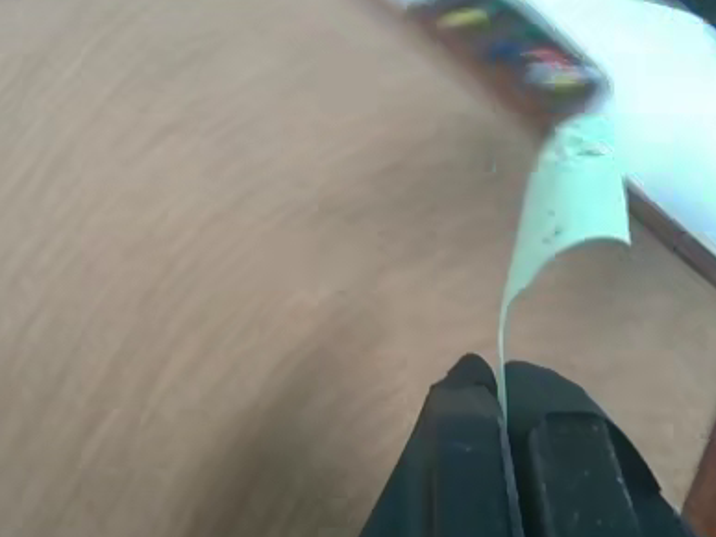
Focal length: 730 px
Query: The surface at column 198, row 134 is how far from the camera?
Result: The depth is 23.7 centimetres.
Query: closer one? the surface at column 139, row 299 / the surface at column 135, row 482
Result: That's the surface at column 135, row 482.
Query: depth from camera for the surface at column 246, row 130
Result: It's about 24.7 centimetres away.
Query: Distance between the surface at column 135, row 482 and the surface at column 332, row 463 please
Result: Looks like 4.4 centimetres.
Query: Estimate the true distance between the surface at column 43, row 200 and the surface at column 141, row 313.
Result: 4.2 centimetres
